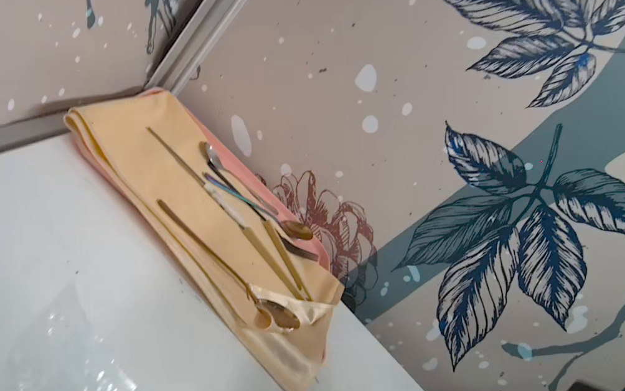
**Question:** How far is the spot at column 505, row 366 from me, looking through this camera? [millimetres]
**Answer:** About 758 mm.

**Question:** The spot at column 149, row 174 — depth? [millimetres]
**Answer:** About 481 mm.

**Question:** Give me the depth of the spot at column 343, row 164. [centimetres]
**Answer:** About 68.9 cm.

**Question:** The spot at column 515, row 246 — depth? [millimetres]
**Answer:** About 696 mm.

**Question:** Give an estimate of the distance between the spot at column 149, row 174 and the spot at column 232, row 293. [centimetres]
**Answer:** About 16.9 cm.

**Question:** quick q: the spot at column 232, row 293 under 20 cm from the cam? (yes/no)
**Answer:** No.

